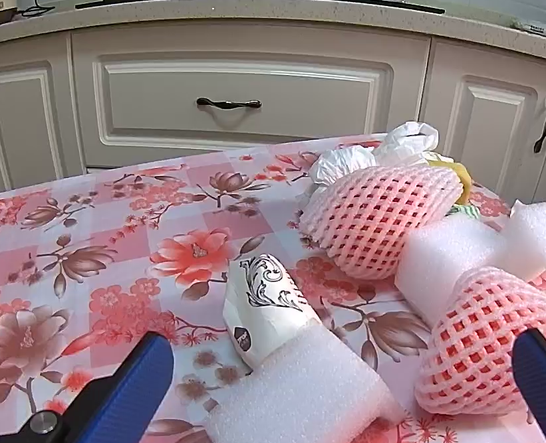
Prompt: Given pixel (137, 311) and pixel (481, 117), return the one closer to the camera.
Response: pixel (137, 311)

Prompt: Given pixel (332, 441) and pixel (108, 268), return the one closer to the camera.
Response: pixel (332, 441)

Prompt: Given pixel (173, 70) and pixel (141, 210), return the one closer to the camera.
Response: pixel (141, 210)

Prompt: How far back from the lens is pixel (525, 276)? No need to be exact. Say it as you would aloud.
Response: twenty-four centimetres

